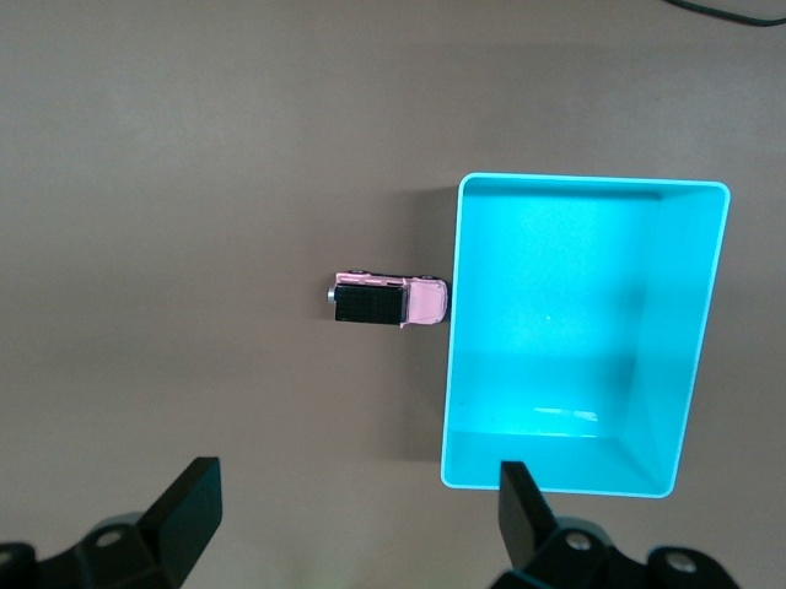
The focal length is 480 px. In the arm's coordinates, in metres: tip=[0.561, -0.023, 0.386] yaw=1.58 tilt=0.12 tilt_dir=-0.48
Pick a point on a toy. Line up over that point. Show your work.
Toy: pixel (385, 300)
Where the gripper would land: (399, 282)
Offset right in the picture ≈ -0.016 m
Offset up in the picture ≈ -0.018 m
Picture right, in the arm's axes = (cos(yaw), sin(yaw)) = (cos(1.58), sin(1.58)) = (-0.009, 1.000)
Picture up, in the arm's axes = (-sin(yaw), cos(yaw)) = (-1.000, -0.009)
Move = offset right × picture right + offset up × picture up = -0.016 × (-0.009, 1.000) + (-0.018) × (-1.000, -0.009) = (0.018, -0.016) m
Goal = tip + move = (0.561, -0.023) + (0.018, -0.016) = (0.579, -0.039) m
Length of the move = √(0.018² + (-0.016)²) = 0.024 m
Lined up before moving (within 0.02 m)? 0.024 ≥ 0.02, so no
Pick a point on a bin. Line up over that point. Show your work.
Bin: pixel (688, 319)
Where the gripper would land: (399, 282)
Offset right in the picture ≈ 0.272 m
Offset up in the picture ≈ -0.028 m
Picture right, in the arm's axes = (cos(yaw), sin(yaw)) = (cos(1.58), sin(1.58)) = (-0.009, 1.000)
Picture up, in the arm's axes = (-sin(yaw), cos(yaw)) = (-1.000, -0.009)
Move = offset right × picture right + offset up × picture up = 0.272 × (-0.009, 1.000) + (-0.028) × (-1.000, -0.009) = (0.026, 0.272) m
Goal = tip + move = (0.561, -0.023) + (0.026, 0.272) = (0.587, 0.249) m
Length of the move = √(0.026² + 0.272²) = 0.273 m
Lined up before moving (within 0.02 m)? 0.273 ≥ 0.02, so no
